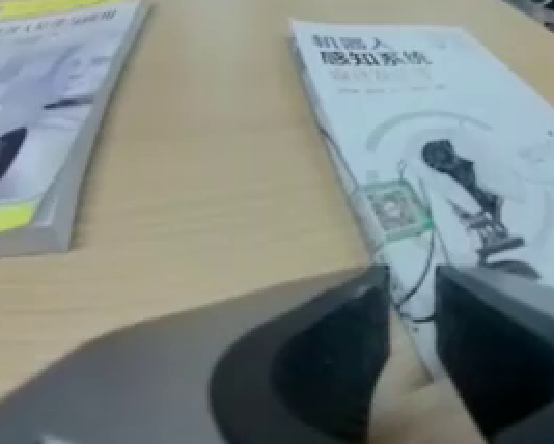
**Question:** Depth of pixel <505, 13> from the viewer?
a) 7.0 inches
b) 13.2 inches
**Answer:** b) 13.2 inches

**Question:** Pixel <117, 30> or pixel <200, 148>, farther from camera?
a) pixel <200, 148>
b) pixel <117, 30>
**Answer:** b) pixel <117, 30>

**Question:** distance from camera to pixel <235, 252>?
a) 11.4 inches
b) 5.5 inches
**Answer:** b) 5.5 inches

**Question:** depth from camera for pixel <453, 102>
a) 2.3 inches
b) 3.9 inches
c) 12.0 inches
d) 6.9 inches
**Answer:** d) 6.9 inches

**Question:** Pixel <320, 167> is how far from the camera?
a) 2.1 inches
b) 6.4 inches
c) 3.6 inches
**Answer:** b) 6.4 inches

